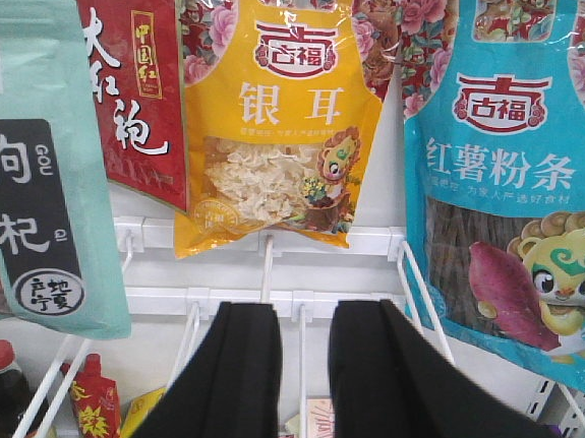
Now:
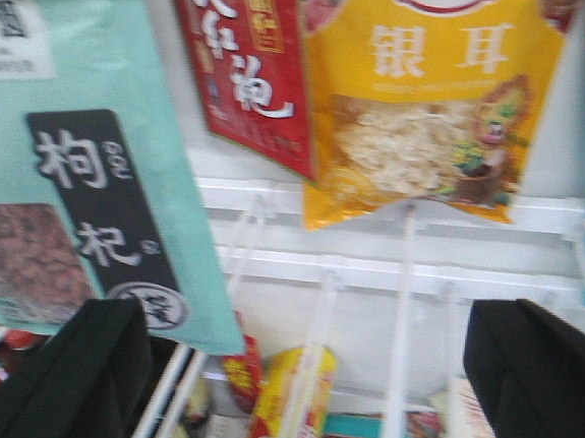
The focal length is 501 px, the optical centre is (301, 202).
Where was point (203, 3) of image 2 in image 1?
[91, 54]
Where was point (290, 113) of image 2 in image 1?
[166, 150]
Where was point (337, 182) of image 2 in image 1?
[207, 212]
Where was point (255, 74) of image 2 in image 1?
[136, 116]
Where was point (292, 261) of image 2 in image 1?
[159, 293]
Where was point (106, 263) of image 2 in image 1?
[17, 251]
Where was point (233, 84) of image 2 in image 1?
[114, 125]
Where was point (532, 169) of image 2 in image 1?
[363, 204]
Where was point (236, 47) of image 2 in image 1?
[119, 92]
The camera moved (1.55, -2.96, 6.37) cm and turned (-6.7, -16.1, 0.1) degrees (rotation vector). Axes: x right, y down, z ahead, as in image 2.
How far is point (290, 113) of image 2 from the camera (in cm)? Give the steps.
Match in image 1: (166, 150)
Lens distortion: small
Corrected for the turn = (166, 150) rotated by (6.7, 16.1, -0.1) degrees = (309, 92)
Shift in y = 92 - 113 = -21 px
Pixels from centre = 92 - 202 = -110 px
Depth = (focal length * move down - pixels from centre * move ahead) / shift = (501 * (-2.96) - (-110) * 6.37) / (-21) = (-1482.96 - (-700.7)) / (-21) = -782.26 / (-21) = 37.3 cm
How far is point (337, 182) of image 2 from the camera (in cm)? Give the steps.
Match in image 1: (207, 212)
Lens distortion: small
Corrected for the turn = (207, 212) rotated by (6.7, 16.1, -0.1) degrees = (349, 153)
Shift in y = 153 - 182 = -29 px
Pixels from centre = 153 - 202 = -49 px
Depth = (focal length * move down - pixels from centre * move ahead) / shift = (501 * (-2.96) - (-49) * 6.37) / (-29) = (-1482.96 - (-312.13)) / (-29) = -1170.83 / (-29) = 40.4 cm
